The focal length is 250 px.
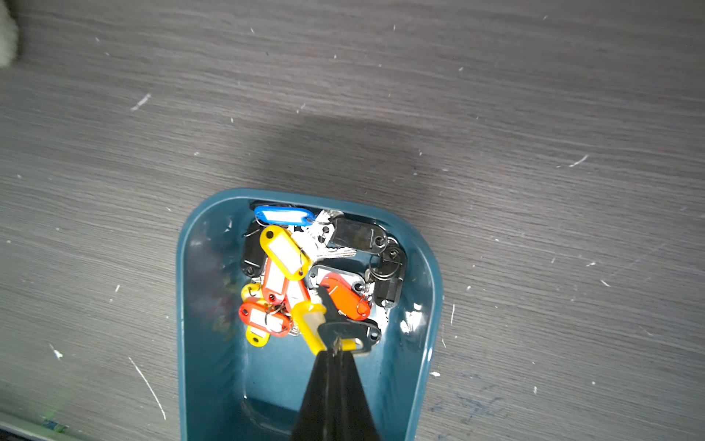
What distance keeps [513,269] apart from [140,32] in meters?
0.349

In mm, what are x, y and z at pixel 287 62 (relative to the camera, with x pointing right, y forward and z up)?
(-43, 189, 114)

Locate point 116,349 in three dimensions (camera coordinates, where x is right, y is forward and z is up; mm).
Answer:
(-258, 280, -136)

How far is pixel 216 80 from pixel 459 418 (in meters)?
0.344

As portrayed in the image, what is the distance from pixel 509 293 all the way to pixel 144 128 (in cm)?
33.5

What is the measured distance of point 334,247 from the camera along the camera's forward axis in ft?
0.633

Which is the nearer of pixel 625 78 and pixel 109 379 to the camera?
pixel 625 78

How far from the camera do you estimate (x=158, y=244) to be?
0.242 m

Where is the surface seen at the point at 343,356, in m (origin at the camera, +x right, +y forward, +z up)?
(0.000, 0.092, -0.047)

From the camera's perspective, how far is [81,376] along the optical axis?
299mm

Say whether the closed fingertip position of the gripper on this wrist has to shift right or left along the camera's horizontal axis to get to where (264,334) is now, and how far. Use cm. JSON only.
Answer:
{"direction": "left", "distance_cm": 7.2}

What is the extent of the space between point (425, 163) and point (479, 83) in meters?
0.060

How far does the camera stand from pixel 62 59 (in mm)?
220

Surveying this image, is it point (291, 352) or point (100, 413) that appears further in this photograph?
point (100, 413)

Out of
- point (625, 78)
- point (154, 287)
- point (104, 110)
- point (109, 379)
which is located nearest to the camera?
point (625, 78)

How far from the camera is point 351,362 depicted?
8.9cm

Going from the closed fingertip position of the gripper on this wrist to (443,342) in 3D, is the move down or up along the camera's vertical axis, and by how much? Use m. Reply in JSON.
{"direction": "down", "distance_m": 0.046}

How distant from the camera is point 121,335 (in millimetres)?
275

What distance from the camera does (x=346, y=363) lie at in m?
0.088

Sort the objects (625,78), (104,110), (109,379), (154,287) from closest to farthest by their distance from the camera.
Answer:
(625,78), (104,110), (154,287), (109,379)

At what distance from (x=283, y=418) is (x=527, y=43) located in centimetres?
35.8

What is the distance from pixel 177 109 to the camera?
0.211 meters

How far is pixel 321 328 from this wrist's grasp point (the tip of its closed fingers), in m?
0.104

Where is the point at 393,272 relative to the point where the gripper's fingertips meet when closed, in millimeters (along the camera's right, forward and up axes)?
(38, 96, 14)

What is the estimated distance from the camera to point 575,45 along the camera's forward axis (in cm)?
15.8

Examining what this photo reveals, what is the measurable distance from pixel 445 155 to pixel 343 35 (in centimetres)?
11.0
